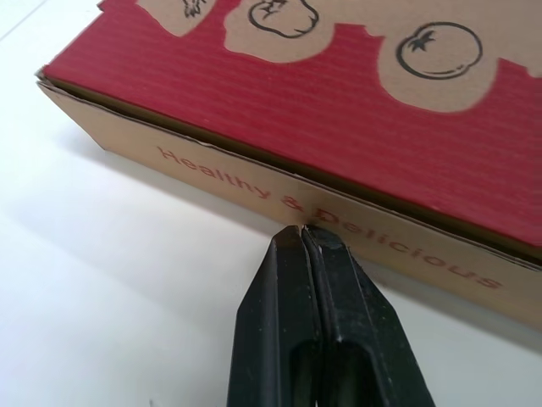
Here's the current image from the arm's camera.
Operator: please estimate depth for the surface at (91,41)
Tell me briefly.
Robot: 104 mm.
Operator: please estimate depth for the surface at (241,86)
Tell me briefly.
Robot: 89 mm.
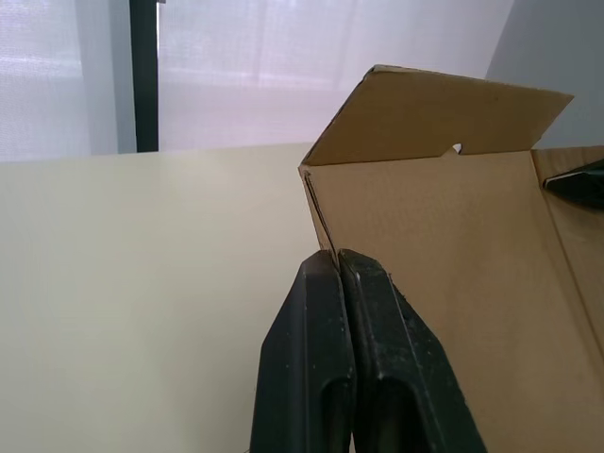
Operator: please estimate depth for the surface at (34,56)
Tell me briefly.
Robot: 469 mm.
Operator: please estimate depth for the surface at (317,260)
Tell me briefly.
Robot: 88 mm.
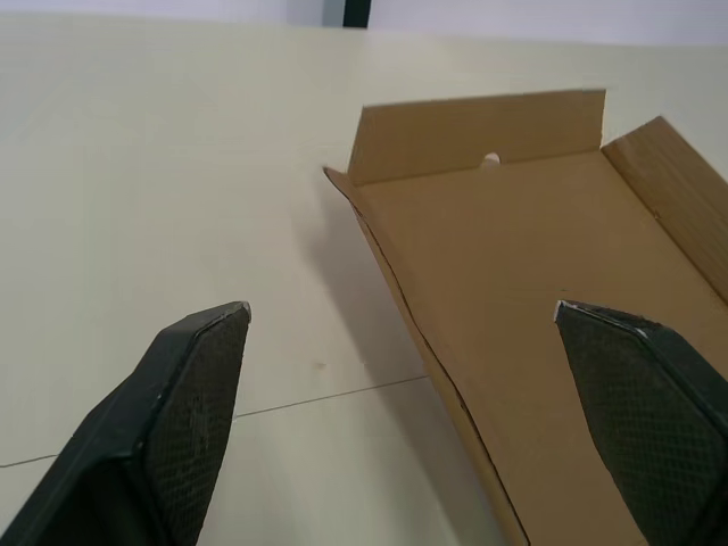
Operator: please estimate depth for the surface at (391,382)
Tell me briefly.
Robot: 200 mm.
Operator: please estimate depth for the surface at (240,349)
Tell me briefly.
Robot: 94 mm.
